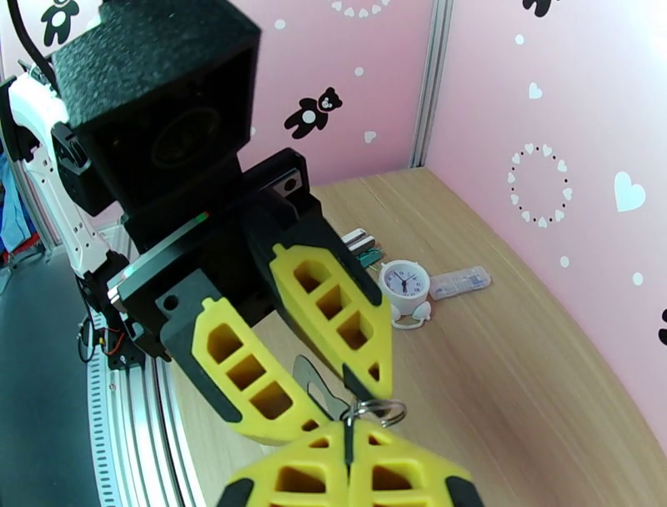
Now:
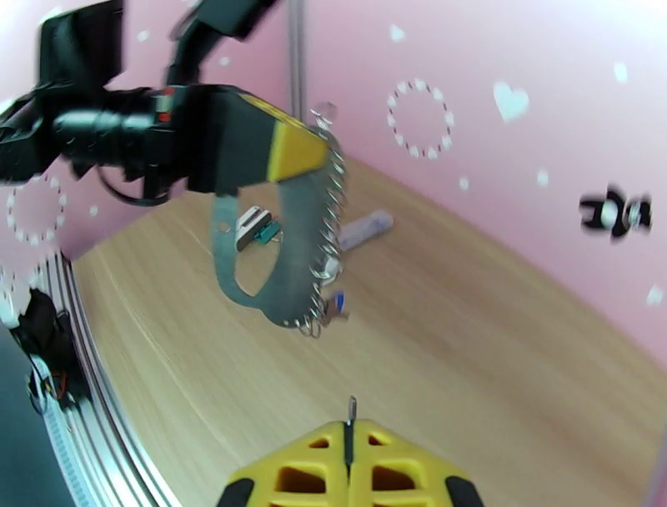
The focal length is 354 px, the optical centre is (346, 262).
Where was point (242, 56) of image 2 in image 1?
[378, 72]
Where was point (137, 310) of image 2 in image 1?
hidden
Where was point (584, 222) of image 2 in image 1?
[661, 331]
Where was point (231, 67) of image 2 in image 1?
[366, 81]
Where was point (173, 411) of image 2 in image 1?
hidden
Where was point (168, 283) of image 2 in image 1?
hidden
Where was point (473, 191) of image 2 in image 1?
[572, 271]
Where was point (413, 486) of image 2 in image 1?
on the gripper
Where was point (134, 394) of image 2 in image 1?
hidden
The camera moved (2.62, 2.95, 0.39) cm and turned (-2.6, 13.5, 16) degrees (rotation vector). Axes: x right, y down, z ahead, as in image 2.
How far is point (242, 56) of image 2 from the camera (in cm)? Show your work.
Same point in image 1: (378, 72)
Lens distortion: too large to triangulate
Depth ~ 72.0 cm
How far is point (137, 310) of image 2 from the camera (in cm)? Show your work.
Same point in image 1: hidden, so can't triangulate
Depth ~ 50.4 cm
